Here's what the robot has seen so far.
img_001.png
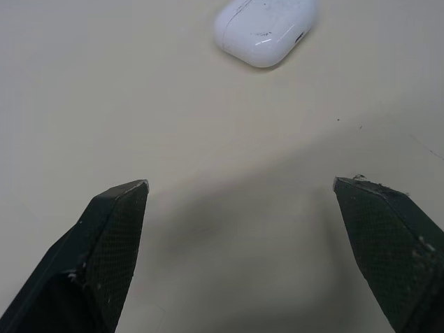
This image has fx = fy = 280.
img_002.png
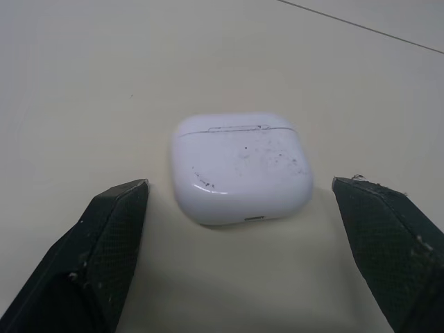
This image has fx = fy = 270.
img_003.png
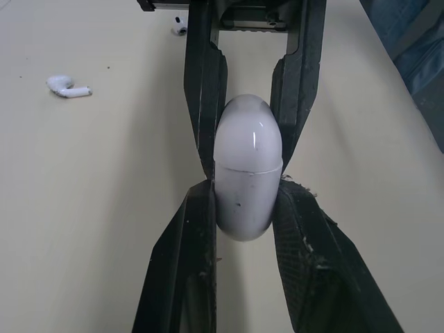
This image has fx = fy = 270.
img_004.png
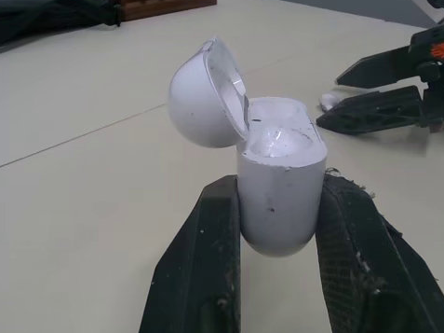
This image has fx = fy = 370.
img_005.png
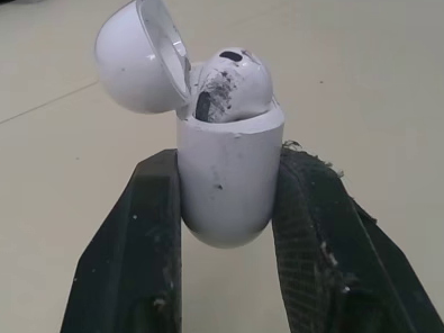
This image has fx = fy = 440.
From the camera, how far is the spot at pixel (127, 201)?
About 2.8 in.
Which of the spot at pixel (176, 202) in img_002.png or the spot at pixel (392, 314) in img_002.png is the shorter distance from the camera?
The spot at pixel (392, 314) in img_002.png.
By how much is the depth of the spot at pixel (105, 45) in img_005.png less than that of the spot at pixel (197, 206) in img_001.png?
1.8 in.
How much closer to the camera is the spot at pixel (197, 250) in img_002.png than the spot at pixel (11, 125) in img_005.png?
7.1 in.
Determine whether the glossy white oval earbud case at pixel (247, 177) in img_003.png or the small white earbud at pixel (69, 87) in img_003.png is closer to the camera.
The glossy white oval earbud case.
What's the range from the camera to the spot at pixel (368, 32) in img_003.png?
About 10.5 in.
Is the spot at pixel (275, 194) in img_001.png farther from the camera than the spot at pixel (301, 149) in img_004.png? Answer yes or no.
Yes.
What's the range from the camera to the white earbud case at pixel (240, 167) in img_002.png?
About 3.7 in.
